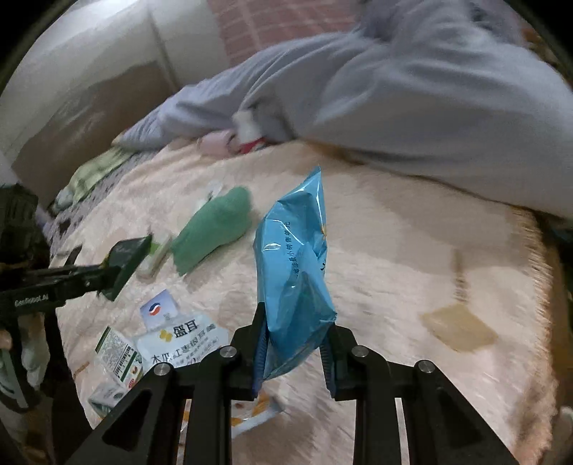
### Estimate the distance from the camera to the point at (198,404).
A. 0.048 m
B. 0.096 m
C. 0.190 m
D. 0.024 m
A

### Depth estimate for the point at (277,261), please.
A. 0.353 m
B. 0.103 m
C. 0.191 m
B

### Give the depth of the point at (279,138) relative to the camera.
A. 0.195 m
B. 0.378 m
B

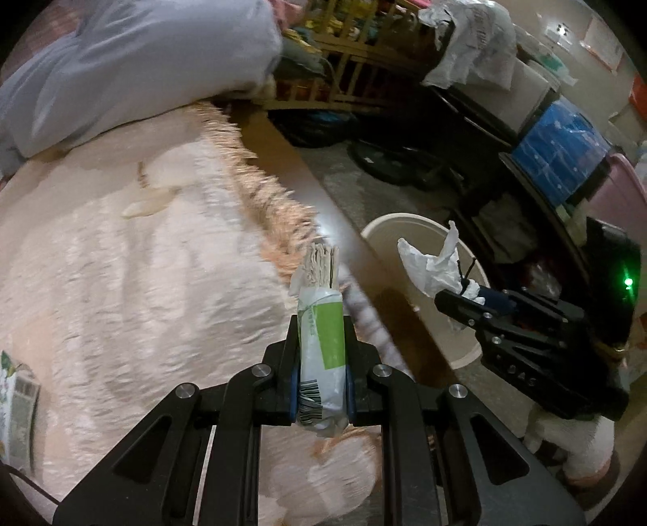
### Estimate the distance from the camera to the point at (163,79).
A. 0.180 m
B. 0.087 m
A

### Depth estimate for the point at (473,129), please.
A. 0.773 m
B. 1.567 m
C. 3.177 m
A

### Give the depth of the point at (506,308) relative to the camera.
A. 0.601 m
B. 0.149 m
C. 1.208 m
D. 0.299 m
B

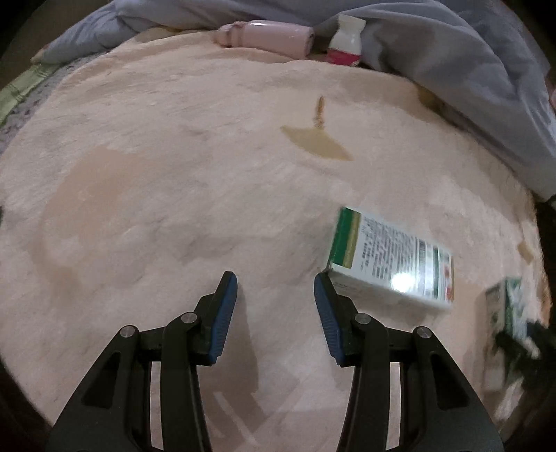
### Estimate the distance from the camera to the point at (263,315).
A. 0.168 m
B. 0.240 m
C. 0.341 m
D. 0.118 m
D

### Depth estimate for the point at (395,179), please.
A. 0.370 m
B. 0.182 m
B

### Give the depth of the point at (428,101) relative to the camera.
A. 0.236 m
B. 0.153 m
A

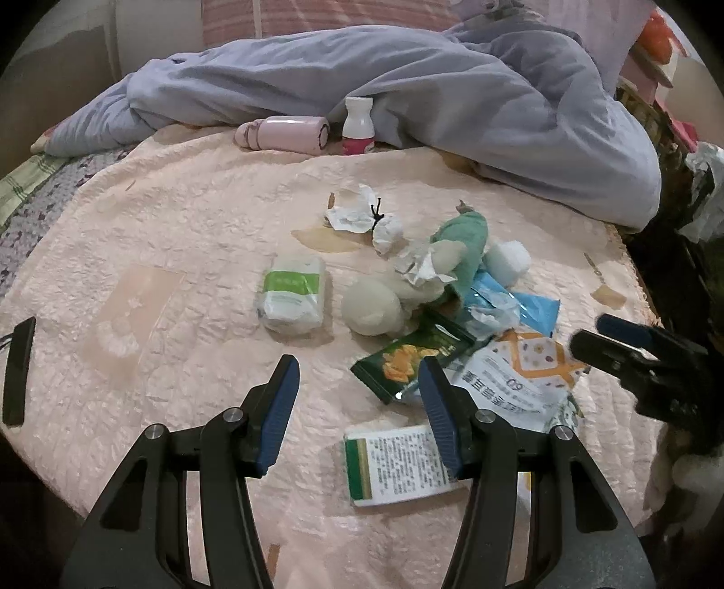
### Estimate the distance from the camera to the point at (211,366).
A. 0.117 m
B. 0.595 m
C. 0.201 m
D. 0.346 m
C

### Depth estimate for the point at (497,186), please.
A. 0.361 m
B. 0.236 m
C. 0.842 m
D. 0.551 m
A

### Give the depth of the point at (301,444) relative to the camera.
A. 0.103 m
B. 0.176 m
B

